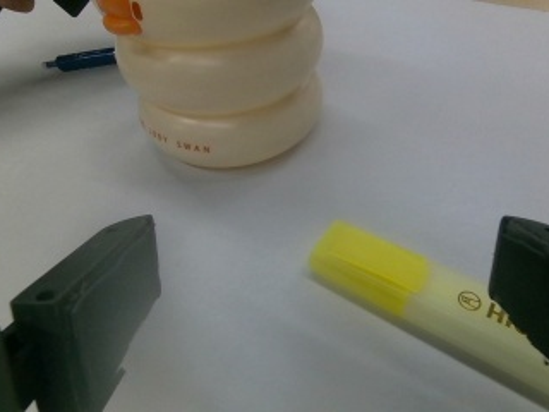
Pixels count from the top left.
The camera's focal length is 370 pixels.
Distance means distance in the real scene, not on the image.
**Question:** distance from pixel <258, 383> to pixel <251, 19>? Tell me briefly.
**Answer:** The straight-line distance between pixel <258, 383> and pixel <251, 19> is 13.2 cm.

**Question:** camera to pixel <258, 383> distance pls
Tell me briefly.
**Answer:** Along the camera's viewing axis, pixel <258, 383> is 12.4 cm out.

**Question:** Distance from camera to pixel <436, 60>: does it exceed 60 cm? Reply YES or NO.
**Answer:** NO.

**Question:** Please estimate how far pixel <436, 60> lies from pixel <62, 236>. Tell me briefly.
**Answer:** As the crow flies, pixel <436, 60> to pixel <62, 236> is 25.9 cm.

**Question:** Which is closer to where the photo was taken from, pixel <253, 371> or pixel <62, 236>? Use a full sentence.
**Answer:** The nearer to the camera, of pixel <253, 371> and pixel <62, 236>, is pixel <253, 371>.

**Question:** distance camera pixel <251, 19>
Tell me briefly.
**Answer:** Pixel <251, 19> has a depth from the camera of 14.3 cm.

